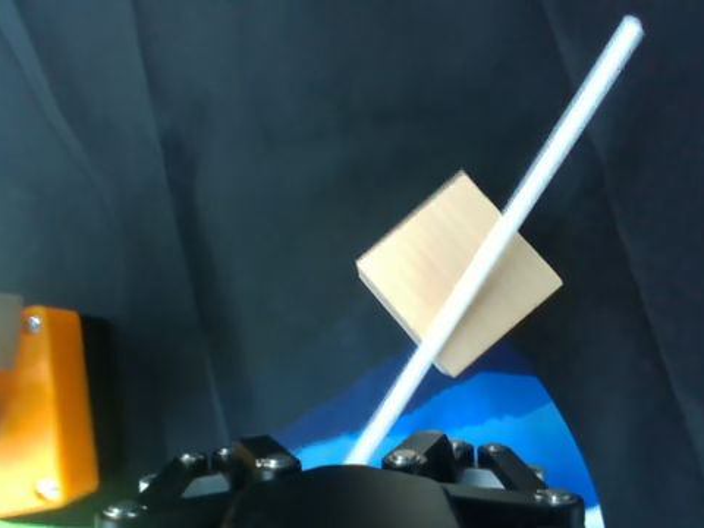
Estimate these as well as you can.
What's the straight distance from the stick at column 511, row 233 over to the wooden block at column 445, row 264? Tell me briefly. About 2.9 cm.
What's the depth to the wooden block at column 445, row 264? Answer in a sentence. I'd say 26.7 cm.
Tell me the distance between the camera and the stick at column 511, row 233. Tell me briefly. Depth: 26.5 cm.
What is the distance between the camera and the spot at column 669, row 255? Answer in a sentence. The camera is 32.1 cm from the spot at column 669, row 255.
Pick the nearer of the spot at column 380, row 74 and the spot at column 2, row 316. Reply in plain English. The spot at column 2, row 316, by the look of it.
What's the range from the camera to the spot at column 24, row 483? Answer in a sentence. I'd say 25.4 cm.
